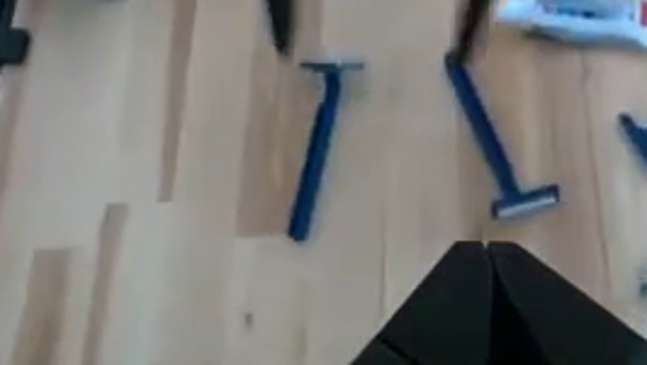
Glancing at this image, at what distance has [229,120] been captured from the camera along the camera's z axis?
0.51 meters

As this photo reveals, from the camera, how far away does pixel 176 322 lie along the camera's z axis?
47.0 cm

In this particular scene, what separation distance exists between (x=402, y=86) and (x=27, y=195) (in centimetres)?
25.2

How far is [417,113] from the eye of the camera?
1.564ft

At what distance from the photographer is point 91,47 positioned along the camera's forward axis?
566mm

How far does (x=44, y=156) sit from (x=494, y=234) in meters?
0.30

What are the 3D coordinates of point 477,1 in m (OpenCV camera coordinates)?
(0.056, -0.065, 0.278)

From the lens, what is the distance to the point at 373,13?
51.3 centimetres

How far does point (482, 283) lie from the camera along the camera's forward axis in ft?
0.29

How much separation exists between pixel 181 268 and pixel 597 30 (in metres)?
0.28

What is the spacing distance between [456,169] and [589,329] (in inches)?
15.15

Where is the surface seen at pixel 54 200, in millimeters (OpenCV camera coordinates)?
(-169, 11, 525)

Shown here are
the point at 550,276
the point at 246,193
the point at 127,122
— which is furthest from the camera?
the point at 127,122

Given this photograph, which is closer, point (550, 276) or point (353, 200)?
point (550, 276)

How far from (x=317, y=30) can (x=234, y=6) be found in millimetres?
66

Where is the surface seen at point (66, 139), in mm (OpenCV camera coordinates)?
(-167, -29, 541)

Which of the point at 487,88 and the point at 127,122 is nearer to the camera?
the point at 487,88

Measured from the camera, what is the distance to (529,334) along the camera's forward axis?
0.252 ft

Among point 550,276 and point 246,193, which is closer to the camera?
point 550,276

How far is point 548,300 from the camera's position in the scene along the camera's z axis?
83 mm

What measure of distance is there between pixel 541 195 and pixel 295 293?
14.9cm

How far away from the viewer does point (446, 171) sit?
0.46 metres

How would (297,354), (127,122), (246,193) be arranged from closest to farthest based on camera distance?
(297,354) < (246,193) < (127,122)
